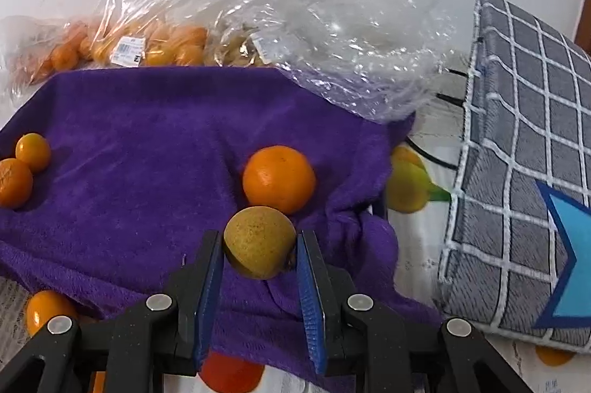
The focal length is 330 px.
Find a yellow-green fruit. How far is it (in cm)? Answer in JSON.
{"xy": [259, 242], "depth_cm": 11.7}
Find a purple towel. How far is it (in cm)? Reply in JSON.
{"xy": [146, 134], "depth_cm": 27.5}
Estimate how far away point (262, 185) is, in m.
0.19
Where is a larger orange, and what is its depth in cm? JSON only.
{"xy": [279, 179], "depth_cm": 18.8}
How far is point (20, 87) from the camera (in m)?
0.34
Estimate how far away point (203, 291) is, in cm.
8.5
